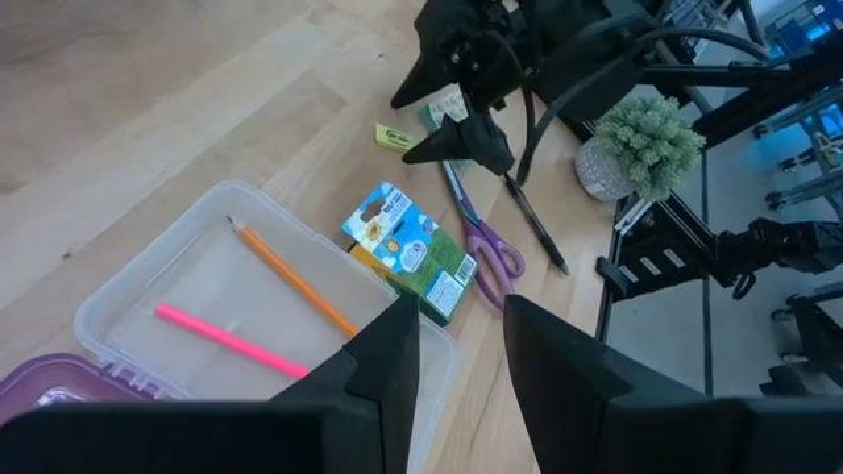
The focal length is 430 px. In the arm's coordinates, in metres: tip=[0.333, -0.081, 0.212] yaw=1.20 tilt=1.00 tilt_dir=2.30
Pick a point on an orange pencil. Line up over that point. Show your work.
Orange pencil: at (250, 238)
Where the gripper would land: (244, 406)
Gap right in the image ≈ -0.018 m
Gap up in the image ≈ 0.111 m
Image right, in the arm's axes = (cos(yaw), sin(yaw)) = (cos(1.20), sin(1.20)) = (0.362, 0.932)
Image up, in the arm's axes = (-sin(yaw), cos(yaw)) = (-0.932, 0.362)
Move = gap right × image right + gap up × image up = -0.018 × (0.362, 0.932) + 0.111 × (-0.932, 0.362) = (-0.110, 0.023) m
New position = tip + move = (0.333, -0.081) + (-0.110, 0.023) = (0.223, -0.058) m
Distance to move = √((-0.110)² + 0.023²) = 0.112 m
Lined up to begin with (within 0.02 m)? 0.112 ≥ 0.02, so no
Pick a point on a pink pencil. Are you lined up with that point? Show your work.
Pink pencil: at (171, 314)
Where the gripper would land: (244, 406)
Gap right in the image ≈ -0.053 m
Gap up in the image ≈ 0.048 m
Image right, in the arm's axes = (cos(yaw), sin(yaw)) = (cos(1.20), sin(1.20)) = (0.362, 0.932)
Image up, in the arm's axes = (-sin(yaw), cos(yaw)) = (-0.932, 0.362)
Move = gap right × image right + gap up × image up = -0.053 × (0.362, 0.932) + 0.048 × (-0.932, 0.362) = (-0.064, -0.032) m
New position = tip + move = (0.333, -0.081) + (-0.064, -0.032) = (0.269, -0.113) m
Distance to move = √((-0.064)² + (-0.032)²) = 0.072 m
Lined up (within 0.02 m)? 0.072 ≥ 0.02, so no
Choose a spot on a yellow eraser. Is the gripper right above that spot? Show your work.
Yellow eraser: at (397, 140)
Where the gripper would land: (244, 406)
Gap right in the image ≈ 0.095 m
Gap up in the image ≈ 0.256 m
Image right, in the arm's axes = (cos(yaw), sin(yaw)) = (cos(1.20), sin(1.20)) = (0.362, 0.932)
Image up, in the arm's axes = (-sin(yaw), cos(yaw)) = (-0.932, 0.362)
Move = gap right × image right + gap up × image up = 0.095 × (0.362, 0.932) + 0.256 × (-0.932, 0.362) = (-0.204, 0.181) m
New position = tip + move = (0.333, -0.081) + (-0.204, 0.181) = (0.129, 0.100) m
Distance to move = √((-0.204)² + 0.181²) = 0.273 m
Lined up (within 0.02 m)? 0.273 ≥ 0.02, so no
